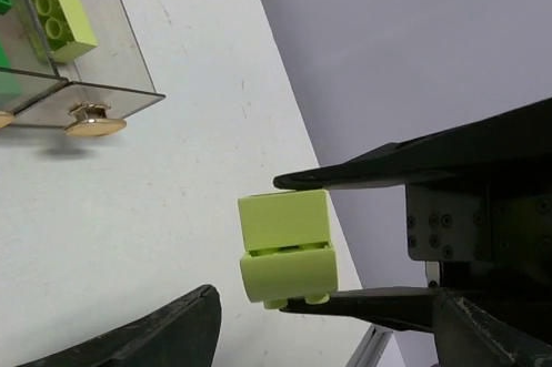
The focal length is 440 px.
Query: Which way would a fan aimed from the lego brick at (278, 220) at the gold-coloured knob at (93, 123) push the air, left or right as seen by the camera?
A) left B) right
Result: A) left
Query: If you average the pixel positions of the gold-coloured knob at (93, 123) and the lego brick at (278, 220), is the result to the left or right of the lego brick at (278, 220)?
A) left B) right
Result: A) left
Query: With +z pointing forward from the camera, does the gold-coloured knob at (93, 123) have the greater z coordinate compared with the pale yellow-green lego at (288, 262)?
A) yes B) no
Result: A) yes
